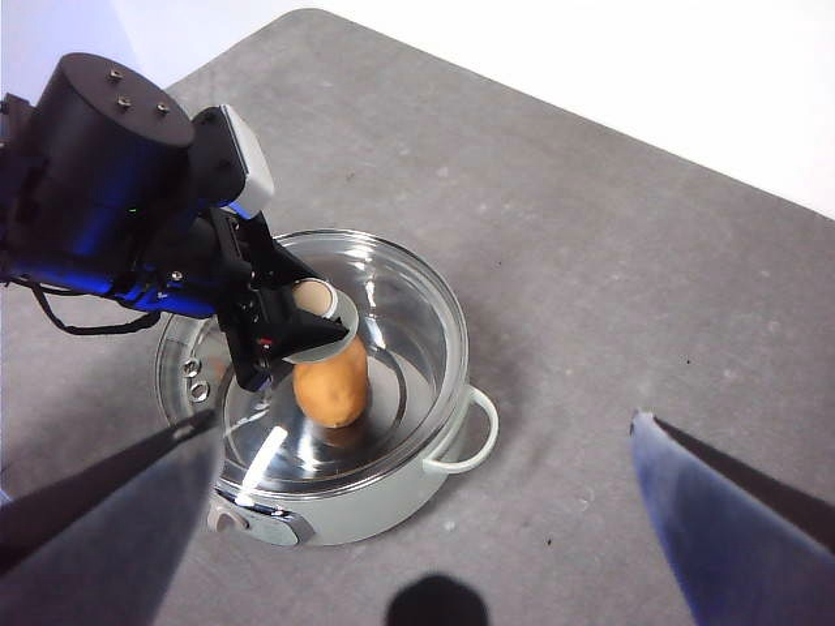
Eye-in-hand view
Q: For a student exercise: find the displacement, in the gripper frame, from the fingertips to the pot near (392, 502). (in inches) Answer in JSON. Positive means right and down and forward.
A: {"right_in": -1.0, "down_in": 8.9, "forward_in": 9.8}
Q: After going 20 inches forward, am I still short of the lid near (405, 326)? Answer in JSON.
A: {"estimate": false}
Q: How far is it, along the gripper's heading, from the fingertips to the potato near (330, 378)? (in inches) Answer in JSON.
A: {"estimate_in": 12.4}
